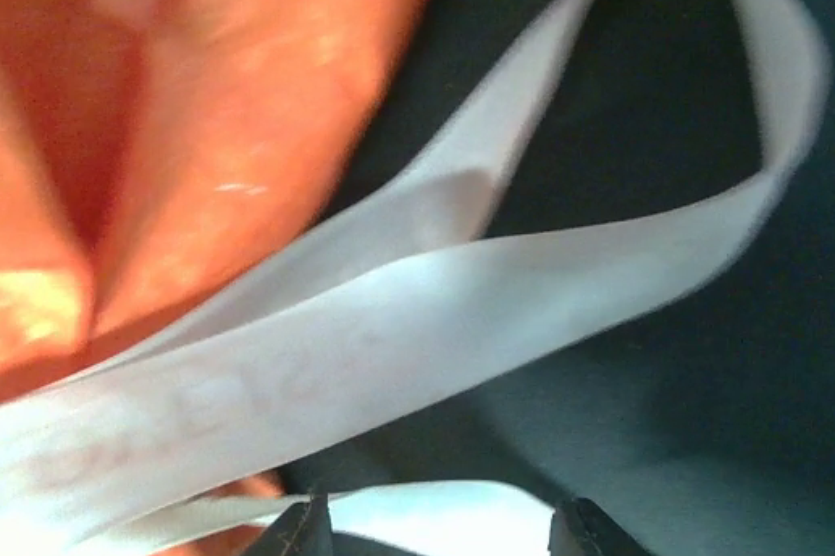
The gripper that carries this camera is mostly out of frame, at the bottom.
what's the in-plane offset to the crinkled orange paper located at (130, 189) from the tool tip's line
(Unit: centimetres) Adjust 4.9 cm left and 4.6 cm up.
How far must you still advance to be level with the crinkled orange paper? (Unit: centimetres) Approx. 2.5 cm.
